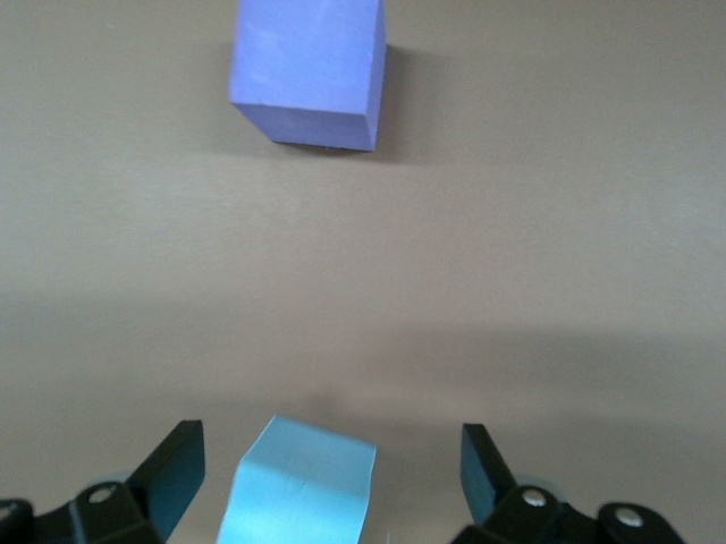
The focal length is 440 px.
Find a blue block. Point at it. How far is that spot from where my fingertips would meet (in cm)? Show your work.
Where the fingertips would meet: at (337, 433), depth ≈ 16.4 cm
Blue block: at (301, 489), depth ≈ 18.0 cm
Ahead = object depth − fingertip depth = 18.0 − 16.4 = 1.6 cm
Right of the fingertips ≈ -1.6 cm
Down from the fingertips ≈ 2.9 cm
Total distance = √(ahead² + right² + down²) = √(1.6² + (-1.6)² + 2.9²) = 3.7 cm
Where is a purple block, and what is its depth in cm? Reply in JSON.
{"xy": [310, 67], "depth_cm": 17.8}
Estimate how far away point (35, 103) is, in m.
0.25
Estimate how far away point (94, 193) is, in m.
0.25
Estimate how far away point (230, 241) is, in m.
0.25
